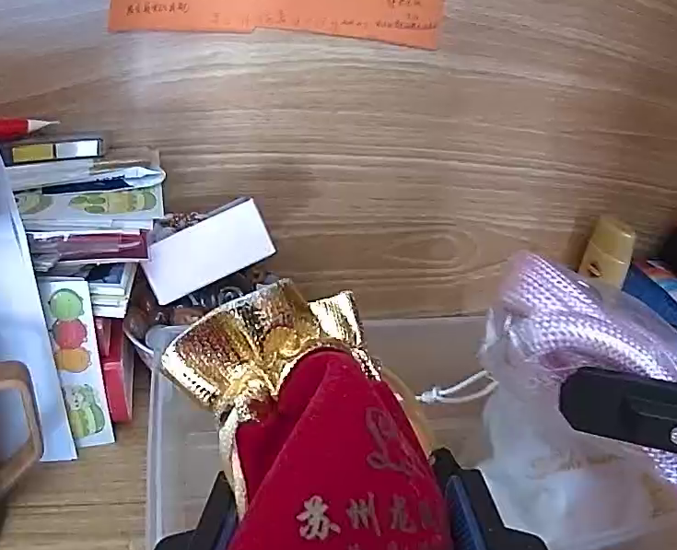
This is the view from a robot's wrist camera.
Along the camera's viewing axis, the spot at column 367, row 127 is 14.7 inches out.
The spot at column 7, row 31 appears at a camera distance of 10.8 inches.
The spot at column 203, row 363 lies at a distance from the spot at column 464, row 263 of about 14.2 inches.
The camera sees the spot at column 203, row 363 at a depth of 4.2 inches.
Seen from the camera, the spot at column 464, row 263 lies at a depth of 17.5 inches.
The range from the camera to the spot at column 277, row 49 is 13.1 inches.
